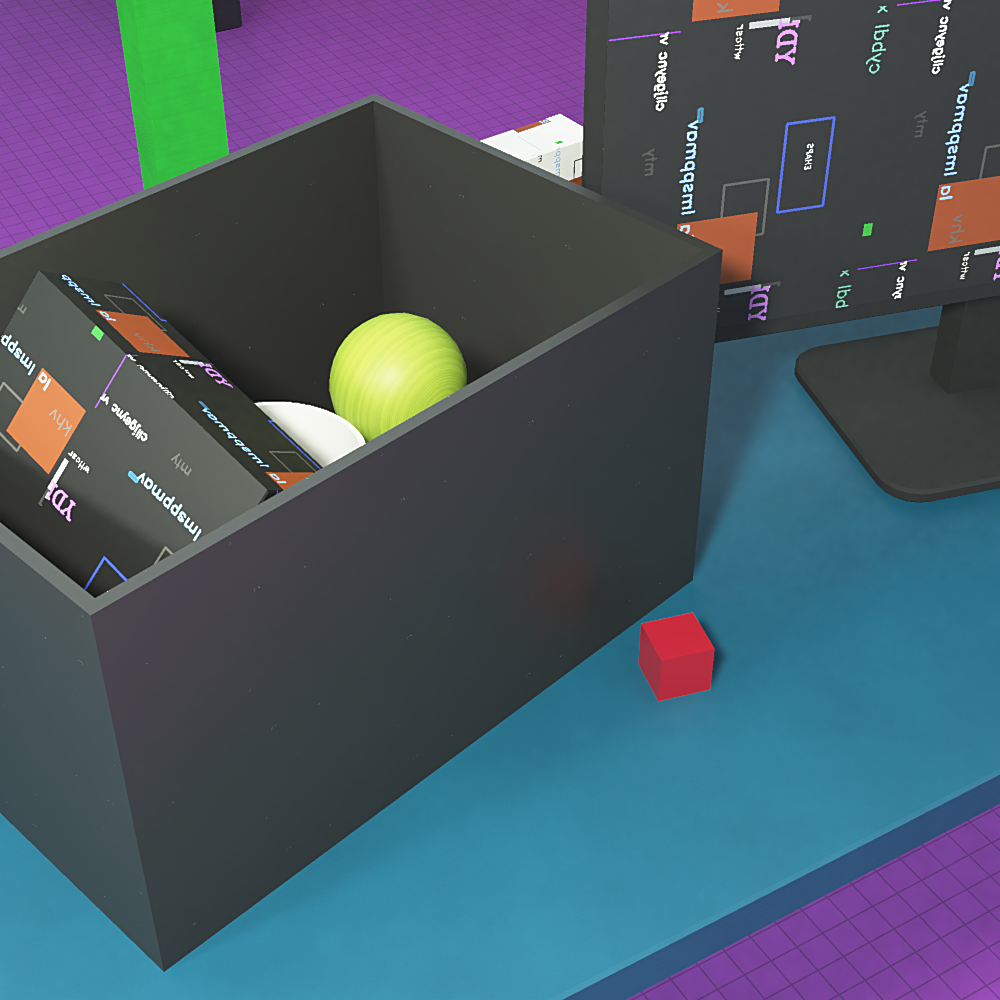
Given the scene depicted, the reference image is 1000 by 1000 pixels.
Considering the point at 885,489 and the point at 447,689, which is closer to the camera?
the point at 447,689

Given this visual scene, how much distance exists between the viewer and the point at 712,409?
111.9cm

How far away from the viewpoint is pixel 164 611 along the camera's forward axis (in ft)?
2.181

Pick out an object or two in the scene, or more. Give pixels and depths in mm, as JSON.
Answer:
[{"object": "box", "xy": [123, 434], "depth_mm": 733}]

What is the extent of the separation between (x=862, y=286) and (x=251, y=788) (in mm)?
498

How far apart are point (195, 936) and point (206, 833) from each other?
0.061m

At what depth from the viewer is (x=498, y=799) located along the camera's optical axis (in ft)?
2.799

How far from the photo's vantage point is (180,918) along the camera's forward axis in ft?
2.504

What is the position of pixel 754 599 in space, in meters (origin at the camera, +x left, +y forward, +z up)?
(-0.146, 0.971, -0.057)

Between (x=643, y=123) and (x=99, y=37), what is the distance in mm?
3162

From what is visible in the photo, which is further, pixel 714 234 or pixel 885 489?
pixel 885 489

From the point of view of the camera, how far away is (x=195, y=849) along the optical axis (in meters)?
0.749

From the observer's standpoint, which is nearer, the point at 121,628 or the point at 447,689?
the point at 121,628

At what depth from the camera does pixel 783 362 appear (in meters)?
1.163

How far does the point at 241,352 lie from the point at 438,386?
0.208 metres

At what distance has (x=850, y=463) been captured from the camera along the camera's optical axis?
107.2 centimetres

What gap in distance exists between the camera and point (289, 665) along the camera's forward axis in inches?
29.10

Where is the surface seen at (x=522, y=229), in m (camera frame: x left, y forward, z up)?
(-0.013, 0.940, 0.151)
